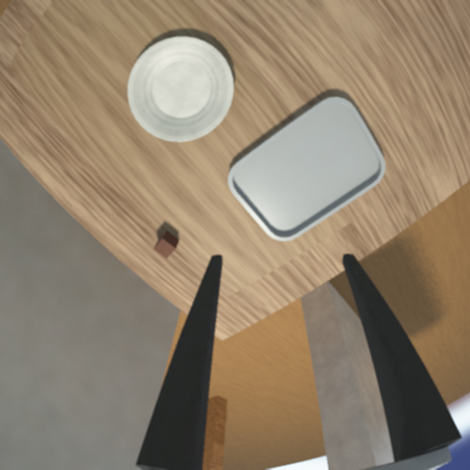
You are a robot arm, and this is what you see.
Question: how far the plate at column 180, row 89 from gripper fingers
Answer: 29.5cm.

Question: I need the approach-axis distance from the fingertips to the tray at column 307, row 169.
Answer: 25.9cm.

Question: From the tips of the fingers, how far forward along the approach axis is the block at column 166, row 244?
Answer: 22.8cm.

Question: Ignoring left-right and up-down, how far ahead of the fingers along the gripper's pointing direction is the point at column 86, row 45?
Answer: 27.2cm.

